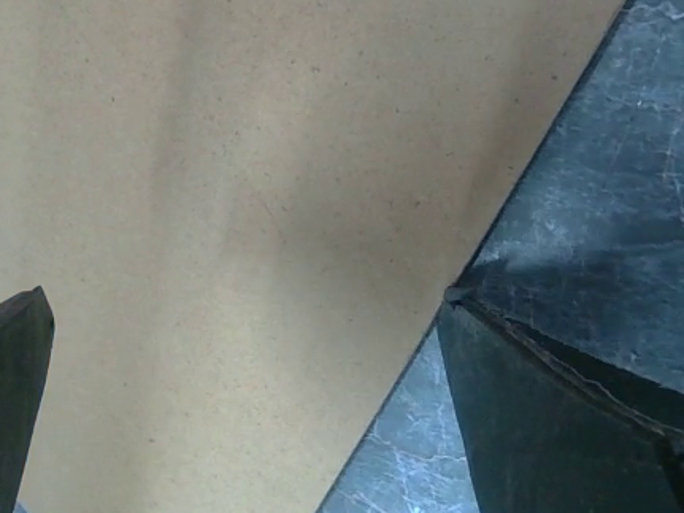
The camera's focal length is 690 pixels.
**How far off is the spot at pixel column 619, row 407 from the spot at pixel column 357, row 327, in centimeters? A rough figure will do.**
9cm

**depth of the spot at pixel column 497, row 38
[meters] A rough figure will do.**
0.14m

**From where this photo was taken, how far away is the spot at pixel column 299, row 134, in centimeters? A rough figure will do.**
17cm

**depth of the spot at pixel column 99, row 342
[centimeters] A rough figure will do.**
23cm

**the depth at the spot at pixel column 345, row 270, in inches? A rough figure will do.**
7in

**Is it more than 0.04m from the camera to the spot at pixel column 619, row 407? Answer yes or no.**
Yes

